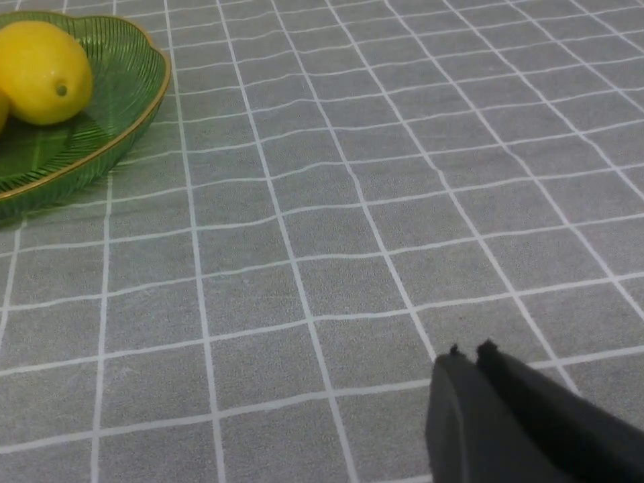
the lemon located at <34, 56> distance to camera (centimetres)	37
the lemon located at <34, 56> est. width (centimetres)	6
